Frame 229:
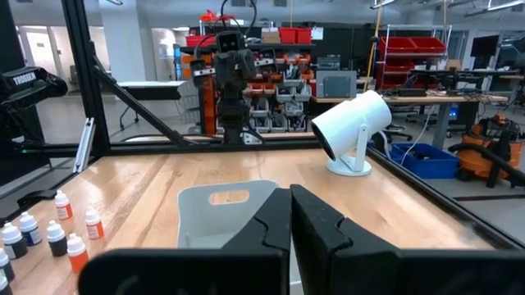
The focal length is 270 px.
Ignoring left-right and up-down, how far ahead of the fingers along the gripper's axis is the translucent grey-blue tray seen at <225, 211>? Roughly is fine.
23 centimeters
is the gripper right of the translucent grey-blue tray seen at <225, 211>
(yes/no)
yes
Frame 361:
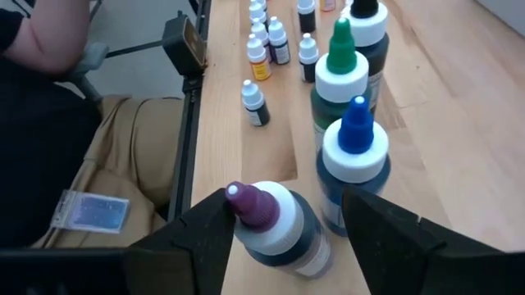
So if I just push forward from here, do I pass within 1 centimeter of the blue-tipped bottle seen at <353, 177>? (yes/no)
no
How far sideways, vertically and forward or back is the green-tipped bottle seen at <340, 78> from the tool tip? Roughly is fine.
3 centimeters right, 4 centimeters up, 4 centimeters forward
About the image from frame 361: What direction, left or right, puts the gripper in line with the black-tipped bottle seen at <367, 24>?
right
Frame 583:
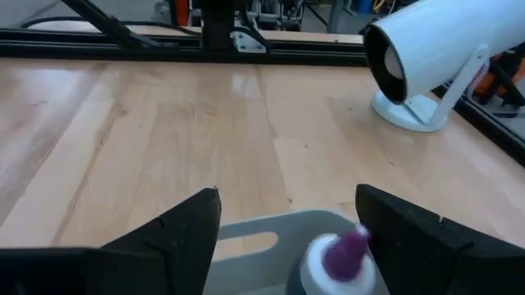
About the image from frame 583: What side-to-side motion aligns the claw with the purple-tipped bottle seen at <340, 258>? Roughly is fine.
2 centimeters right
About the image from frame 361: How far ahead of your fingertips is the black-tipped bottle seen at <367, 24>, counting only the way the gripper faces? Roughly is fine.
7 centimeters
